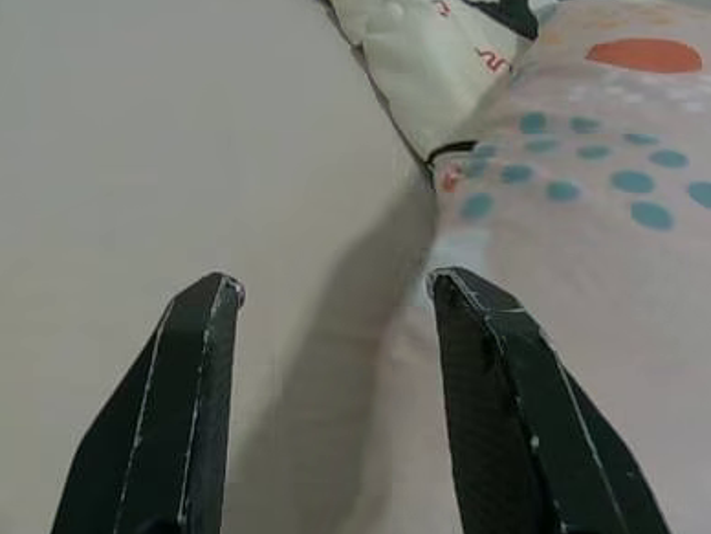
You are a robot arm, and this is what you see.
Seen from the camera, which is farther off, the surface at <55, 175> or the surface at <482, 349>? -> surface at <55, 175>
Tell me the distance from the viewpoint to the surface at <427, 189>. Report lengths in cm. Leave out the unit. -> 53.5
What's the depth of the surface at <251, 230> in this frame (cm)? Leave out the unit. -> 42.2
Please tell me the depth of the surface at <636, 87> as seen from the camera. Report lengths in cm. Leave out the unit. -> 37.6
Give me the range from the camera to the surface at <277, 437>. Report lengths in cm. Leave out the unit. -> 31.1
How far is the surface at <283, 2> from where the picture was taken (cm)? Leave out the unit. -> 73.0
